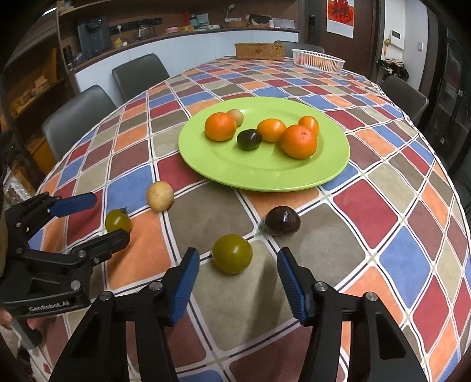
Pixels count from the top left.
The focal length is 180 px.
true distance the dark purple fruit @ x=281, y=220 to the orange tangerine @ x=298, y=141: 9.2 cm.
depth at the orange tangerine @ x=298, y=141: 17.5 cm.
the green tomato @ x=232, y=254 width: 2.8 cm.
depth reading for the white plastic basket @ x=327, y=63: 55.1 cm.
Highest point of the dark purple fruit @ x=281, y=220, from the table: 2.1 cm.
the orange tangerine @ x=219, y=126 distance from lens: 20.3 cm.
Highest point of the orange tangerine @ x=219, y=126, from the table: 3.8 cm.
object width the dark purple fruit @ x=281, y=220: 2.8 cm.
